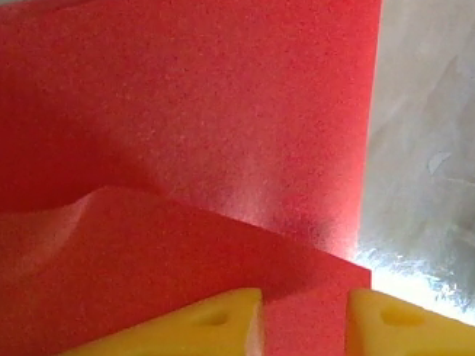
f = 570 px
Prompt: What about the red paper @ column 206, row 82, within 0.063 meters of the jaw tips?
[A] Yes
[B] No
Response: A

